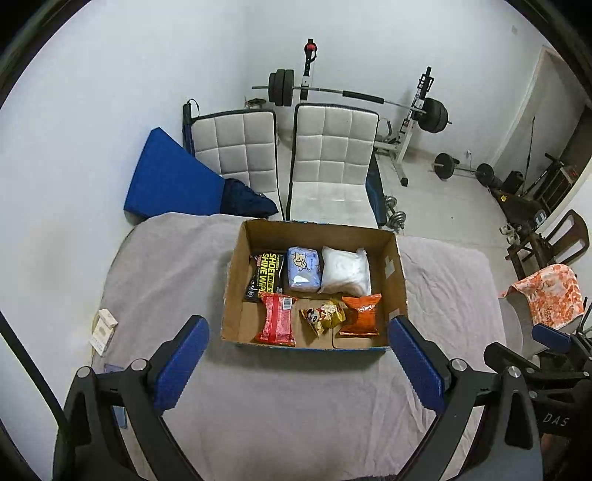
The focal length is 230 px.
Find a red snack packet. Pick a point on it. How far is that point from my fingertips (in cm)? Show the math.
Where the fingertips would meet: pixel (296, 310), depth: about 13.1 cm
Red snack packet: pixel (276, 331), depth: about 43.9 cm
Ahead = object depth - fingertip depth = 43.9 - 13.1 = 30.8 cm
Right of the fingertips: about -4.0 cm
Down from the fingertips: about 12.7 cm
Distance = sqrt(ahead^2 + right^2 + down^2) = sqrt(30.8^2 + (-4.0)^2 + 12.7^2) = 33.6 cm
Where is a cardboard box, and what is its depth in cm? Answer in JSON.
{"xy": [243, 319], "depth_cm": 47.9}
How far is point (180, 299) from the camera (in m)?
0.48
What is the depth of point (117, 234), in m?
0.52
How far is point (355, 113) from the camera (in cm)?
90.6
